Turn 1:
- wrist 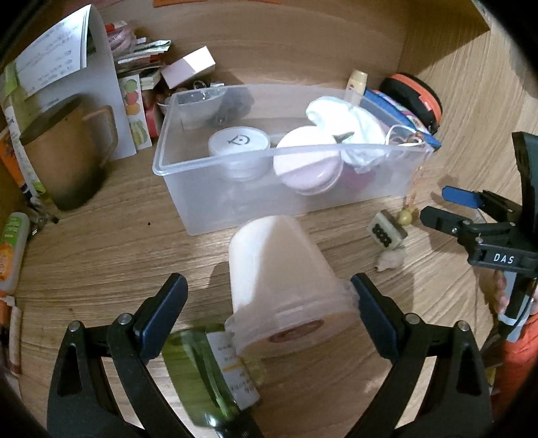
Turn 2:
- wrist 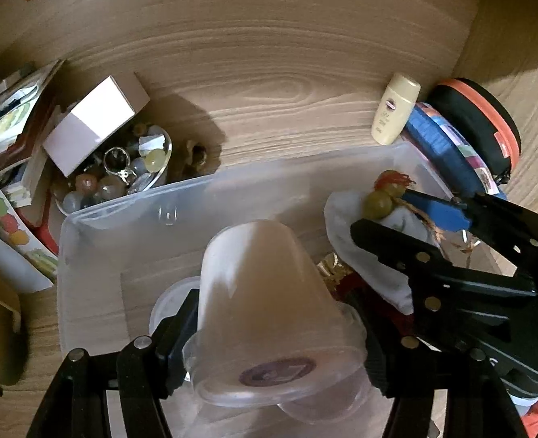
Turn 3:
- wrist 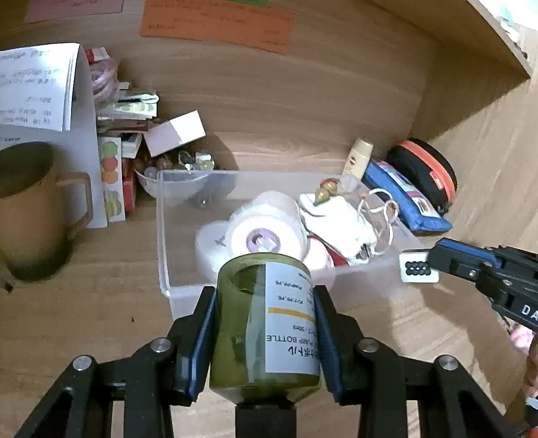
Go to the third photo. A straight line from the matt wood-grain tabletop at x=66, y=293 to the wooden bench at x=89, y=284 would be 27 millimeters long.
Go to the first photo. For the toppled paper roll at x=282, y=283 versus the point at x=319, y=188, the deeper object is the point at x=319, y=188.
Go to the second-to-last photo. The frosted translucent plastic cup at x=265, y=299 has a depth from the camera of 76 millimeters.
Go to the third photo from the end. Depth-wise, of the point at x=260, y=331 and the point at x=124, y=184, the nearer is the point at x=260, y=331.
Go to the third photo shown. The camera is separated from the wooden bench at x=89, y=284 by 220 millimeters.
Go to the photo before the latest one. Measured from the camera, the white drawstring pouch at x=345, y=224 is 141 millimeters away.
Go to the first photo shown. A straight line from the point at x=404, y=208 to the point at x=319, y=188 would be 131 millimeters long.
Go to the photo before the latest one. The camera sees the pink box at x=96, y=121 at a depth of 123 millimeters.
